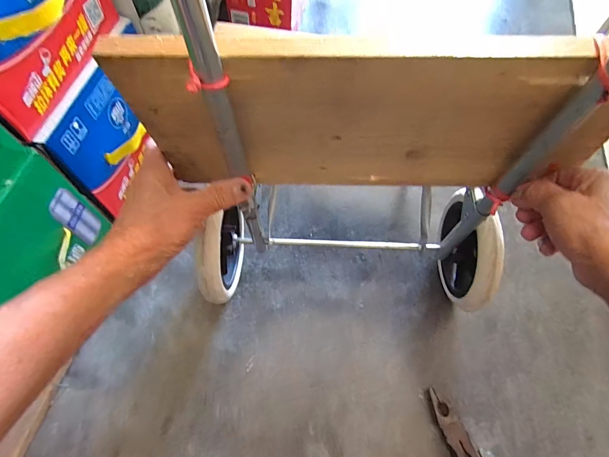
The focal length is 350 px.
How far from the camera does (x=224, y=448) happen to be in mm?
406

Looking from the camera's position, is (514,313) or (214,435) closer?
(214,435)

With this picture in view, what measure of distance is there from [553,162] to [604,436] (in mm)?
351

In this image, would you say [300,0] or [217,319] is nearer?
[217,319]

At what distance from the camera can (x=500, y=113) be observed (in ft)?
0.798

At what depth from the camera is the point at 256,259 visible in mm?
512

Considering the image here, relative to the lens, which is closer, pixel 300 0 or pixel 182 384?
pixel 182 384

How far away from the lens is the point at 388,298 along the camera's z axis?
486 millimetres

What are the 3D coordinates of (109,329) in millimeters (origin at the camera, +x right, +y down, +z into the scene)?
(-246, 129, 464)

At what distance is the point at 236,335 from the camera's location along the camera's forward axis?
464 millimetres

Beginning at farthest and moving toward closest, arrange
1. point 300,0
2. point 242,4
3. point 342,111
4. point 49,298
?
point 300,0
point 242,4
point 342,111
point 49,298

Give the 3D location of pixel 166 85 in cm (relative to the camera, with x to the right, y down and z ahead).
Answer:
(-9.0, -9.3, 23.7)

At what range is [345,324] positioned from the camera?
46.7 centimetres

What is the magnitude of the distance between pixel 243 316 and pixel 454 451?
29.6 centimetres

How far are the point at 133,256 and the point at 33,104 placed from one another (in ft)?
0.755

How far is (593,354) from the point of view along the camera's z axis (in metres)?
0.443

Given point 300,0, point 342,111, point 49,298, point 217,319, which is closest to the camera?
point 49,298

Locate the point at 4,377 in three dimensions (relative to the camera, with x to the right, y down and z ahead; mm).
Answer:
(-140, 70, 173)

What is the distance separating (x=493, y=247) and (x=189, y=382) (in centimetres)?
38.4

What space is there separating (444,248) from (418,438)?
0.225 m

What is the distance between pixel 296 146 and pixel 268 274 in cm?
25.4

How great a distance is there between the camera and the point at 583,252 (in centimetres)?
23.3

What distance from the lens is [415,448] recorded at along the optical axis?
0.403 metres
